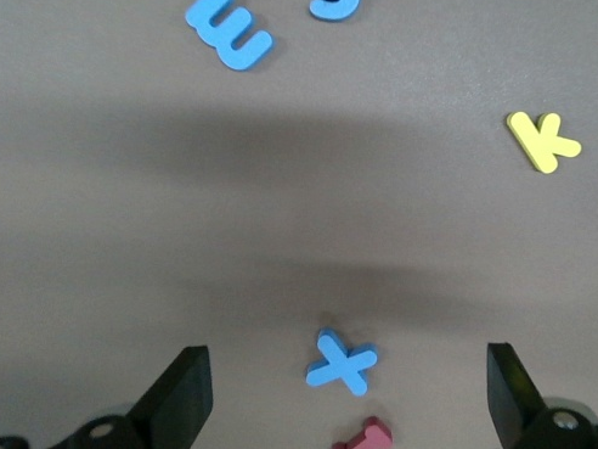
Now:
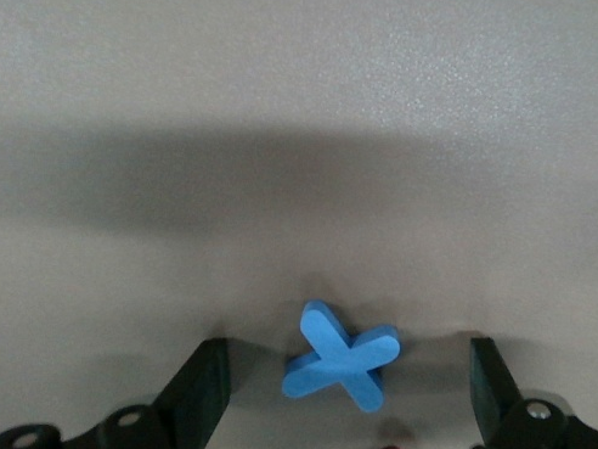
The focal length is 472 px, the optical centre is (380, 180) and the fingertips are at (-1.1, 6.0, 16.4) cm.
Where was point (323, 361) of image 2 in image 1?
[331, 365]
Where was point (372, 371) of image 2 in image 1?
[360, 371]
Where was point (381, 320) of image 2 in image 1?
[367, 340]
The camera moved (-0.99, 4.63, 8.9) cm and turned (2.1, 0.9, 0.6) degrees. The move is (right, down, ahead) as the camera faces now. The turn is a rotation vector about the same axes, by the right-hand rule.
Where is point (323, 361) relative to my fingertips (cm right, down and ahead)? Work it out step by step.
Match in image 1: (331, 365)
Lens distortion: small, but the point shifts too little to triangulate reliably
Depth by eye ≈ 13.9 cm
Right of the camera = (x - centre x) · depth / focal length = (323 - 380) · 13.9 / 472 = -1.7 cm
Down from the camera = (y - centre y) · depth / focal length = (361 - 180) · 13.9 / 472 = 5.3 cm
From the fingertips = (right, down, depth) - fingertips = (-1.7, 5.3, 13.9) - (-1.1, 6.0, 16.4) = (-0.6, -0.7, -2.5) cm
Between the fingers? yes
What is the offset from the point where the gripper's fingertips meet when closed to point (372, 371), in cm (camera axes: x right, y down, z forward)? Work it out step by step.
Match in image 1: (360, 371)
Lens distortion: small
With the camera's turn undone = (360, 371) rotated by (-2.1, -0.9, -0.6) degrees = (354, 392)
Disparity in y = 392 - 371 = 21 px
Pixels from centre = 392 - 180 = 212 px
Depth = (focal length · move down - pixels from centre · move ahead) / disparity = (472 · 4.63 - 212 · 8.9) / 21 = (2185.36 - 1886.8) / 21 = 298.56 / 21 = 14.2 cm
Right of the camera = (x - centre x) · depth / focal length = (372 - 380) · 14.2 / 472 = -0.2 cm
Down from the camera = (y - centre y) · depth / focal length = (371 - 180) · 14.2 / 472 = 5.7 cm
From the fingertips = (right, down, depth) - fingertips = (-0.2, 5.7, 14.2) - (-1.1, 6.0, 16.4) = (0.9, -0.3, -2.2) cm
Between the fingers? yes
